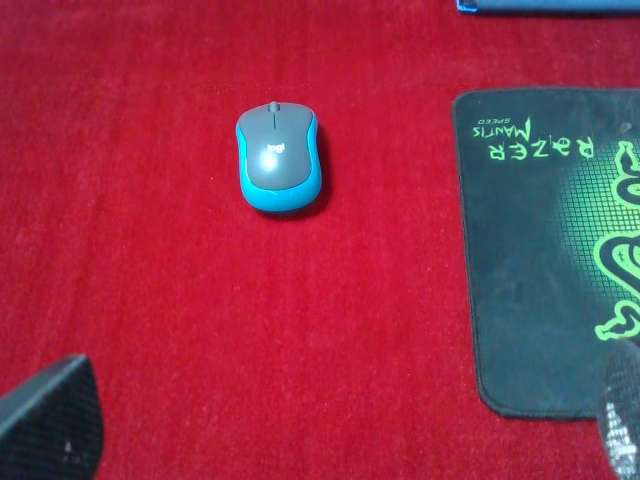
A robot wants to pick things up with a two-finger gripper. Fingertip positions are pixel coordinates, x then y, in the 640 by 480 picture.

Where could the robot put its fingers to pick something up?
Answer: [[225, 167], [334, 159]]

